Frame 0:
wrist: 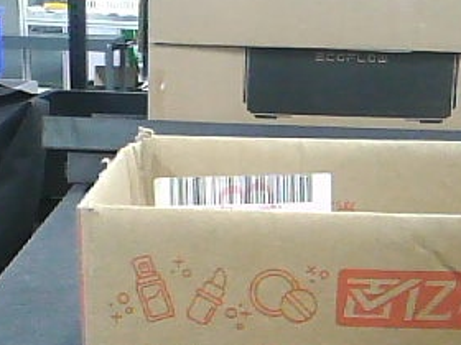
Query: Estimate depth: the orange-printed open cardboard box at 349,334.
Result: Its depth is about 31.2 centimetres.
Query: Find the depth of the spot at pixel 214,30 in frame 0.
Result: It's about 92.6 centimetres away.
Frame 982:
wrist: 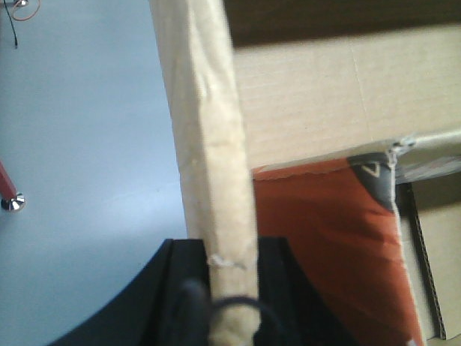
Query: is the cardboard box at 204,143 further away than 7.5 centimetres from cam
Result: yes
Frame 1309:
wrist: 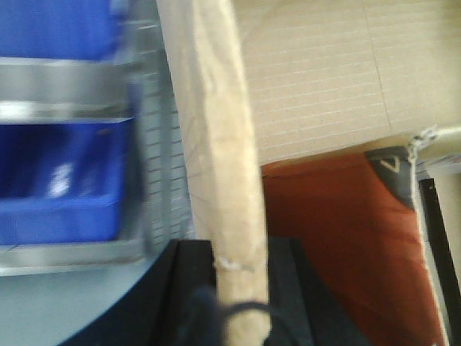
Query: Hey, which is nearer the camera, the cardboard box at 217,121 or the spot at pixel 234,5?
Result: The cardboard box at 217,121, it seems.
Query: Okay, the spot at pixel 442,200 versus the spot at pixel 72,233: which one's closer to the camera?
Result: The spot at pixel 442,200 is closer.
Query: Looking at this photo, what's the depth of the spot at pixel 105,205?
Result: Around 85.9 centimetres.
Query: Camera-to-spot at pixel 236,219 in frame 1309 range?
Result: It's roughly 8.5 centimetres from the lens.
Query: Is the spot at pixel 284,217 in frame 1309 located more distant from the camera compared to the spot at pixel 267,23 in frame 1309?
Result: no
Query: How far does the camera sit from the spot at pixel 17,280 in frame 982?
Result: 122.8 centimetres from the camera.
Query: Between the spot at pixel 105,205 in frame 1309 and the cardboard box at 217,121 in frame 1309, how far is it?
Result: Around 82.5 centimetres.
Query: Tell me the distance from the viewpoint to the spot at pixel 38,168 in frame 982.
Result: That's 128.7 centimetres.
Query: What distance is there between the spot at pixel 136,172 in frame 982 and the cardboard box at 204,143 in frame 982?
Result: About 135.7 centimetres, straight-line.
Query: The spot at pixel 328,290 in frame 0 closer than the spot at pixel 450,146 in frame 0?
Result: yes
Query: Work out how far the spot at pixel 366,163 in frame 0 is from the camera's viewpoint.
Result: The camera is 45.1 centimetres from the spot at pixel 366,163 in frame 0.
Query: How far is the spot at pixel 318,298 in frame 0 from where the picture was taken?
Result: I'd say 31.0 centimetres.
